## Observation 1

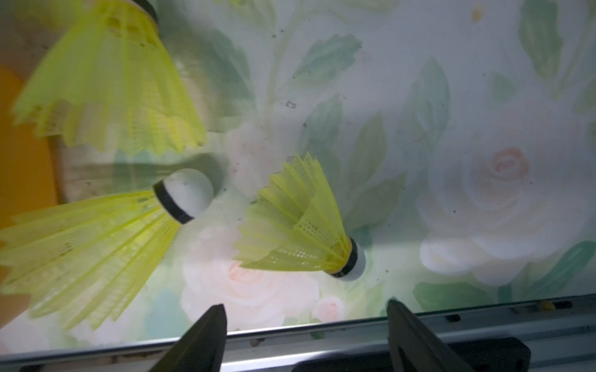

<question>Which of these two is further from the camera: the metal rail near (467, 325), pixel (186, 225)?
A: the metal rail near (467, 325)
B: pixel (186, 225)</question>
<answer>A</answer>
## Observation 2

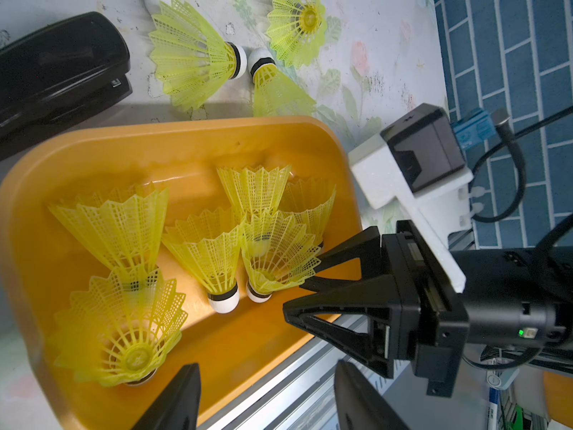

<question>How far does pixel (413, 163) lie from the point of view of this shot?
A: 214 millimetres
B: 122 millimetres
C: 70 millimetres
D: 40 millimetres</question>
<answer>B</answer>
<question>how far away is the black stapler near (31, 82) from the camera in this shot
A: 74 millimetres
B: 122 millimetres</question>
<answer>B</answer>
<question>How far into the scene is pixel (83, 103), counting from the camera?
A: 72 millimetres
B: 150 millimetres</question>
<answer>B</answer>
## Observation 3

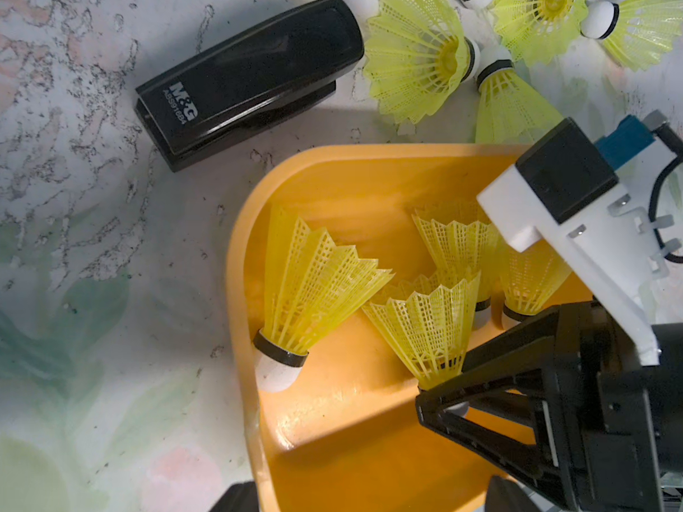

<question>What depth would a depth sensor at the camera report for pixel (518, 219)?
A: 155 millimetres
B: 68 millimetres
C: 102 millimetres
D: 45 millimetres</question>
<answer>A</answer>
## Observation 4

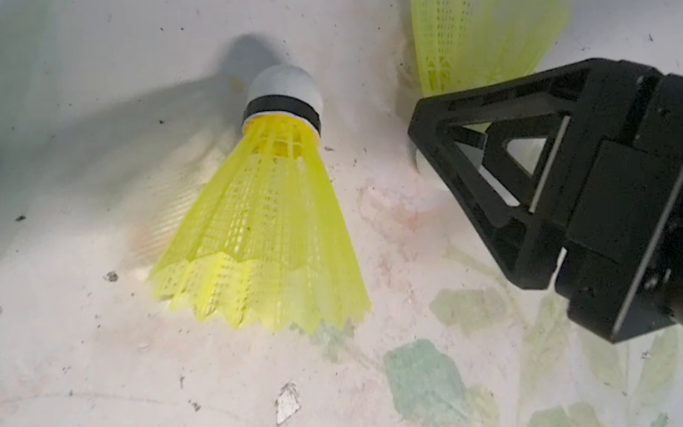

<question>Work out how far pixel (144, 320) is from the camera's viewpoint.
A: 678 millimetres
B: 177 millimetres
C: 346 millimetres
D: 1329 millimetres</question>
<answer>B</answer>
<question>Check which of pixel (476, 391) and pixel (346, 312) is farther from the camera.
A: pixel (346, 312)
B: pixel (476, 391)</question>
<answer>B</answer>
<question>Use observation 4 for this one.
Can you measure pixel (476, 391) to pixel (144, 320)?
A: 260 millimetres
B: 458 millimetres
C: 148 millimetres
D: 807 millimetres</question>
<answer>C</answer>
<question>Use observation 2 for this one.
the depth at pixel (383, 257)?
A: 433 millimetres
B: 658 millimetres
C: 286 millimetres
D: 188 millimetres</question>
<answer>D</answer>
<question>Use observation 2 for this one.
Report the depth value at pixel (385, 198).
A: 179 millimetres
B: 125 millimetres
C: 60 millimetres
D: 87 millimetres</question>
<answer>B</answer>
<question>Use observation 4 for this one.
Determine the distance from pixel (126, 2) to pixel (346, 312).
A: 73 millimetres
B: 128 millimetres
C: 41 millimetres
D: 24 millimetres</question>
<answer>B</answer>
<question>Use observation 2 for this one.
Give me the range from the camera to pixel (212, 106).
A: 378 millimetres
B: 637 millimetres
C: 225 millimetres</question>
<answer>C</answer>
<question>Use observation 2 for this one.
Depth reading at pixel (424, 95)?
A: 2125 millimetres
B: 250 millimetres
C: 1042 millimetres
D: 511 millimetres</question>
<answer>D</answer>
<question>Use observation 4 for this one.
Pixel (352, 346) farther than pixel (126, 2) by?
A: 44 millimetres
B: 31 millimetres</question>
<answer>A</answer>
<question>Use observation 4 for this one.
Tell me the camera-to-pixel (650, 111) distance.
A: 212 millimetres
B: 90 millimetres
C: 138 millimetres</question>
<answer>C</answer>
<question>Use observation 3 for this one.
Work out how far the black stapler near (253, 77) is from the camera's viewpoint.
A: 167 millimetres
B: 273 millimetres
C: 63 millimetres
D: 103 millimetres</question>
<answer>A</answer>
